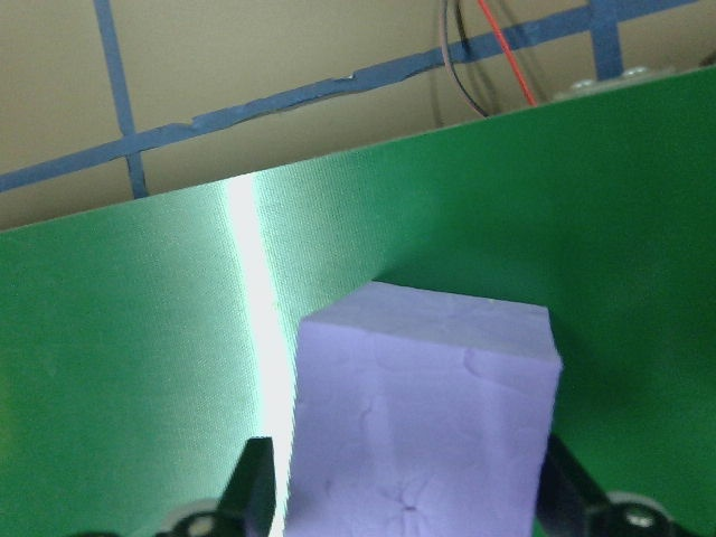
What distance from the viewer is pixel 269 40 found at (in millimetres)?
251

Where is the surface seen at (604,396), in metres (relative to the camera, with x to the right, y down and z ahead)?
(0.075, 0.040, 0.159)

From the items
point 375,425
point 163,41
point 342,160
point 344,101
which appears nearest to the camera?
point 375,425

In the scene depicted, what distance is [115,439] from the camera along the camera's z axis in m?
0.221

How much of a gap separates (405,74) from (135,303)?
0.499 ft

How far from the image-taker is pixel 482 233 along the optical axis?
16.3 centimetres

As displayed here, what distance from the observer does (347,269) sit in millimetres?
178

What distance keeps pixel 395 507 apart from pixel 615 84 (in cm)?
18.1

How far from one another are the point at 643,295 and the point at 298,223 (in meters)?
0.112

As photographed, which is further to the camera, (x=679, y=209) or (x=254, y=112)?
(x=254, y=112)

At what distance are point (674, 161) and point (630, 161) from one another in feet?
0.037

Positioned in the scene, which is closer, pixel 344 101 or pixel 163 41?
pixel 344 101

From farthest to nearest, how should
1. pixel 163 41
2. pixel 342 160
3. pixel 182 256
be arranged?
pixel 163 41 > pixel 182 256 > pixel 342 160

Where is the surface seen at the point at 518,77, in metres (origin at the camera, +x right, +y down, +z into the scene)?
(0.065, -0.079, 0.216)

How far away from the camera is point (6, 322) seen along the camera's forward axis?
23.1 cm

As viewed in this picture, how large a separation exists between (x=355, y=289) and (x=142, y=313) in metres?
0.091

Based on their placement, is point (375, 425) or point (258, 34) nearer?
point (375, 425)

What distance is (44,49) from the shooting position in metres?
0.292

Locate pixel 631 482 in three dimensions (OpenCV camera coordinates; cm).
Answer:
(8.3, 6.7, 16.0)

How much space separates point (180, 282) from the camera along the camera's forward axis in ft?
0.654

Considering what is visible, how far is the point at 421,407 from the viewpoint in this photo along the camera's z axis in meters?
0.121

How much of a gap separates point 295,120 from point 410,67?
0.060 m

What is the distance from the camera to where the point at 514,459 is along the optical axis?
0.387 feet
